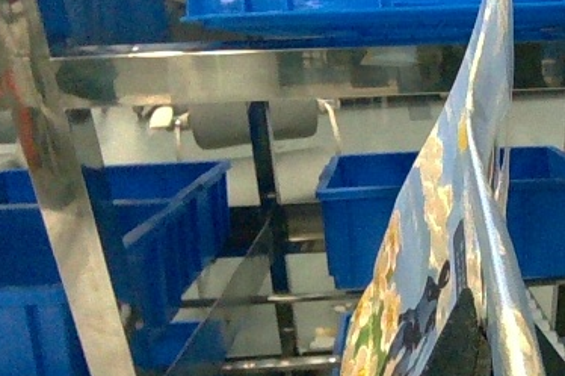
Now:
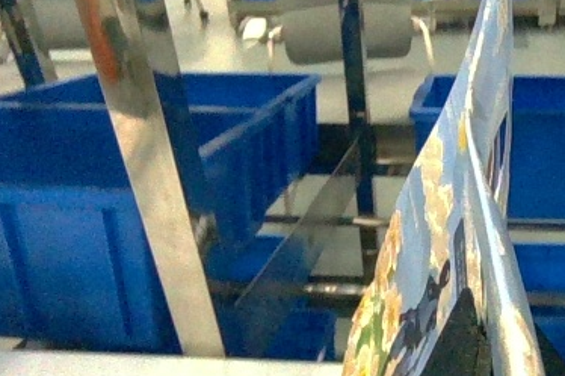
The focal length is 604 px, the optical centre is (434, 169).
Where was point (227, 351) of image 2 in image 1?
out of view
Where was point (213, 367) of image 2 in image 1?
out of view
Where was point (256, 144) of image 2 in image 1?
[169, 232]
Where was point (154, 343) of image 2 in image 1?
out of view
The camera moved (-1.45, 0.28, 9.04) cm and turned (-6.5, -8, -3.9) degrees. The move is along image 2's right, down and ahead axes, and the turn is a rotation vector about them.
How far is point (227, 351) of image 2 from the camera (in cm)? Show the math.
Same point in image 1: out of view, so can't triangulate
Depth ≈ 49.8 cm
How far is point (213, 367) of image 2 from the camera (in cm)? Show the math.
Same point in image 1: out of view, so can't triangulate
Depth ≈ 48.3 cm
